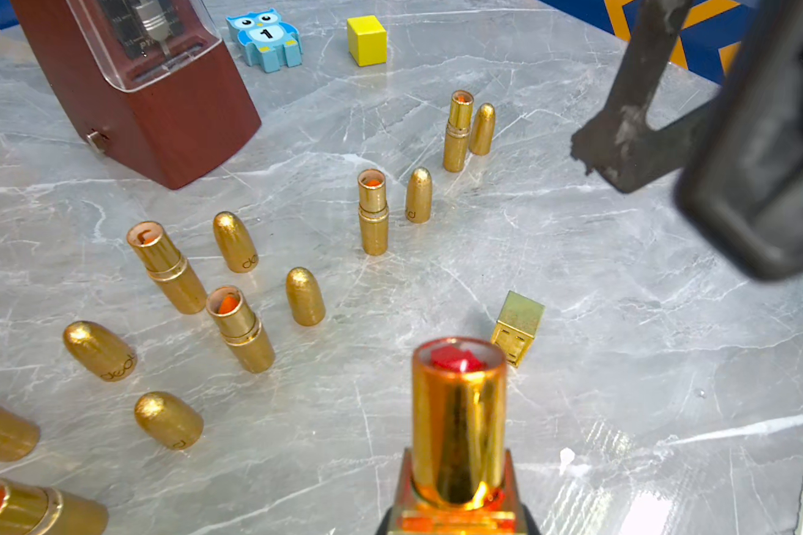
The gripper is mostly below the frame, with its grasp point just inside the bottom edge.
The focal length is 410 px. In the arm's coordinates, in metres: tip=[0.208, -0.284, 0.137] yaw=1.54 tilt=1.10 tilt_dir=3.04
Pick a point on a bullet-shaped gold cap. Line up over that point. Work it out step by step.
Bullet-shaped gold cap: pixel (233, 237)
Spot straight below the gripper: (459, 524)
Gap right in the picture ≈ -0.125 m
Gap up in the picture ≈ 0.155 m
Picture right, in the arm's axes = (cos(yaw), sin(yaw)) = (cos(1.54), sin(1.54)) = (0.031, 1.000)
Picture up, in the arm's axes = (-sin(yaw), cos(yaw)) = (-1.000, 0.031)
Move = gap right · picture right + gap up · picture up = -0.125 · (0.031, 1.000) + 0.155 · (-1.000, 0.031) = (-0.159, -0.120) m
Goal = tip + move = (0.208, -0.284) + (-0.159, -0.120) = (0.049, -0.404) m
Distance to move = √((-0.159)² + (-0.120)²) = 0.199 m
Lined up before the move (within 0.02 m)? 0.199 ≥ 0.02, so no
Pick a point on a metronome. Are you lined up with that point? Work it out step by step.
Metronome: pixel (135, 59)
Spot straight below the gripper: (459, 524)
Gap right in the picture ≈ -0.192 m
Gap up in the picture ≈ 0.238 m
Picture right, in the arm's axes = (cos(yaw), sin(yaw)) = (cos(1.54), sin(1.54)) = (0.031, 1.000)
Picture up, in the arm's axes = (-sin(yaw), cos(yaw)) = (-1.000, 0.031)
Move = gap right · picture right + gap up · picture up = -0.192 · (0.031, 1.000) + 0.238 · (-1.000, 0.031) = (-0.244, -0.185) m
Goal = tip + move = (0.208, -0.284) + (-0.244, -0.185) = (-0.036, -0.469) m
Distance to move = √((-0.244)² + (-0.185)²) = 0.306 m
Lined up (within 0.02 m)? 0.306 ≥ 0.02, so no
